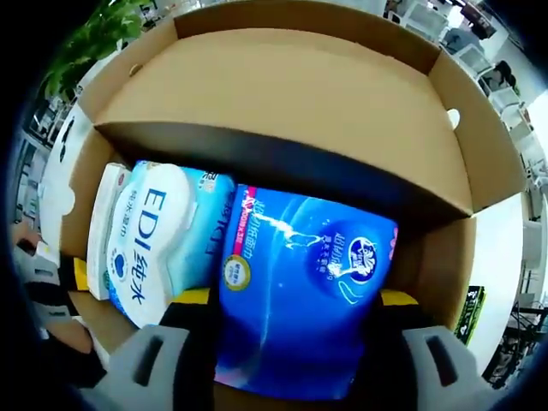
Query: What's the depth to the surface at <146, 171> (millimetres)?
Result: approximately 91 mm
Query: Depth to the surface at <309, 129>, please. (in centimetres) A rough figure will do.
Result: approximately 7 cm
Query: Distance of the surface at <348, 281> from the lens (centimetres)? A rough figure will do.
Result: approximately 8 cm
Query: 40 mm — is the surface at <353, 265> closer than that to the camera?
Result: no
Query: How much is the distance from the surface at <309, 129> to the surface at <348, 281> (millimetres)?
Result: approximately 69 mm
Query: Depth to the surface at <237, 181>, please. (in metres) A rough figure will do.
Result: approximately 0.11 m
